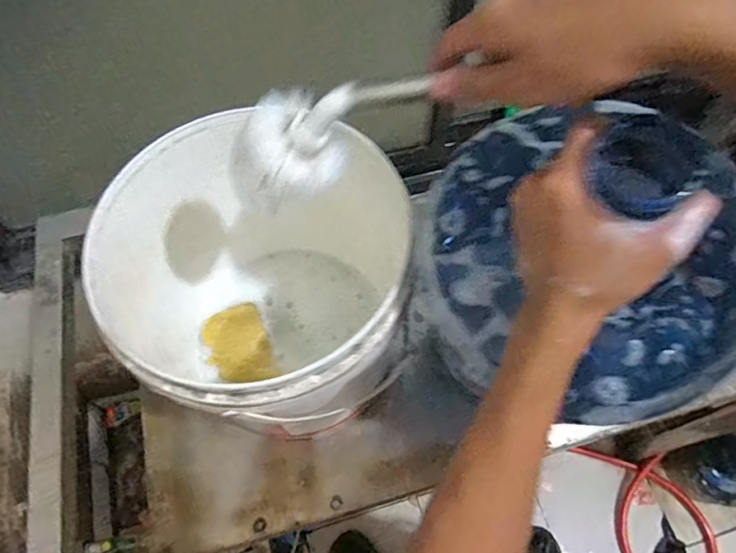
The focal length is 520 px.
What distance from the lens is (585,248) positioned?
0.29m

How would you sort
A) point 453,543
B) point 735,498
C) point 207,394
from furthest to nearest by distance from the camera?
point 735,498 → point 207,394 → point 453,543

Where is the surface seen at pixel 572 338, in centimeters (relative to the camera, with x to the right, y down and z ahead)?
(12.4, 3.8, 31.2)

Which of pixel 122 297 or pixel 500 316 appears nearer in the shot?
pixel 500 316

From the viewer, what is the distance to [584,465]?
132.2 cm

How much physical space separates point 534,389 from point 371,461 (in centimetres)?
40.4

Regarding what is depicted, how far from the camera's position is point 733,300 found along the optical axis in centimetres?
35.7

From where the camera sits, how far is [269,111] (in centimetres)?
36.3

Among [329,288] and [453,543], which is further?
[329,288]

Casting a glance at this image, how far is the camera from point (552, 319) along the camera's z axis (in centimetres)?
30.8

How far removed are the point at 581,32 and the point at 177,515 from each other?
0.72 metres

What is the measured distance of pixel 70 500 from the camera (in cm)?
49.0

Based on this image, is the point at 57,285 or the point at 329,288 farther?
the point at 329,288

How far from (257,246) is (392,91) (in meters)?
0.49

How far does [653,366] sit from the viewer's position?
352 mm

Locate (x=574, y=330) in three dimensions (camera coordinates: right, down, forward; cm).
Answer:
(12.5, 3.3, 31.0)

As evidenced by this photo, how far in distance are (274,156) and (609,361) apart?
26.7 centimetres

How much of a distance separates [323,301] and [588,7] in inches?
21.67

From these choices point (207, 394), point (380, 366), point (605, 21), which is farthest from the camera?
point (380, 366)

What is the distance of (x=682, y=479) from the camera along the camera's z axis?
1.28 m

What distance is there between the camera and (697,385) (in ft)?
1.17

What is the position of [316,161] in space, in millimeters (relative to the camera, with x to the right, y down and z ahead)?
(-37, -83, 371)

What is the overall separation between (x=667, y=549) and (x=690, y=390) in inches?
46.01
